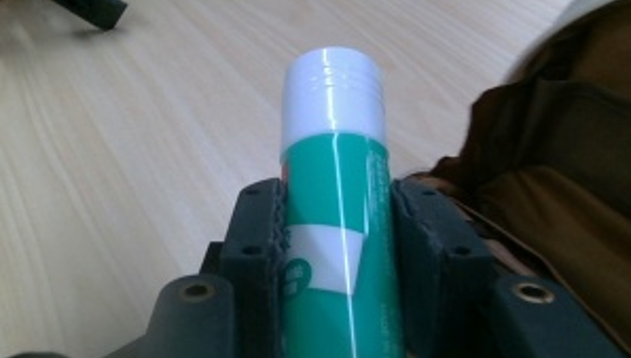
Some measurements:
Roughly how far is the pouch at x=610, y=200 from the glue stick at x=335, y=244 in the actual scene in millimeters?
124 mm
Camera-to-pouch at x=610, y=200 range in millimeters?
163 mm
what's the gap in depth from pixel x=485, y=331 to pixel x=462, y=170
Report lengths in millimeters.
100 mm
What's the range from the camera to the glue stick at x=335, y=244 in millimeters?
88 mm
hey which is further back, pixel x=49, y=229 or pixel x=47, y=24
pixel x=47, y=24
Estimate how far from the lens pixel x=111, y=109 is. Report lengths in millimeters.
247 mm
